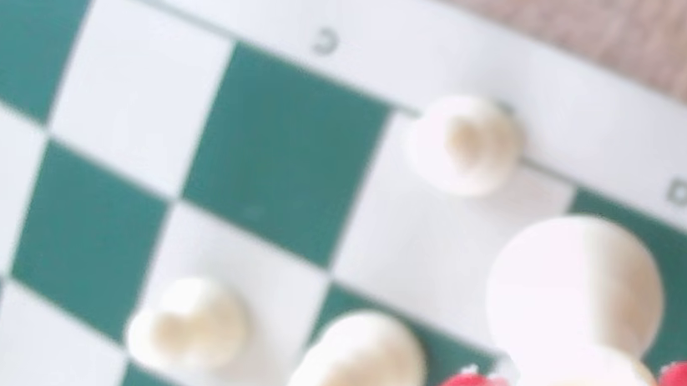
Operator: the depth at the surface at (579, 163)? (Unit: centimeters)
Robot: around 18.9cm
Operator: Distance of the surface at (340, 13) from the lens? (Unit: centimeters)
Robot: around 20.1cm
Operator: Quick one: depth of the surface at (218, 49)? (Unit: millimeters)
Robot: around 208mm
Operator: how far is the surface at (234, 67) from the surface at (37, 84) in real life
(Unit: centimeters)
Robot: around 5.1cm
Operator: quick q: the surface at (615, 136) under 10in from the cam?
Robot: yes
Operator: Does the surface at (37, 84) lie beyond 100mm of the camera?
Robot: yes
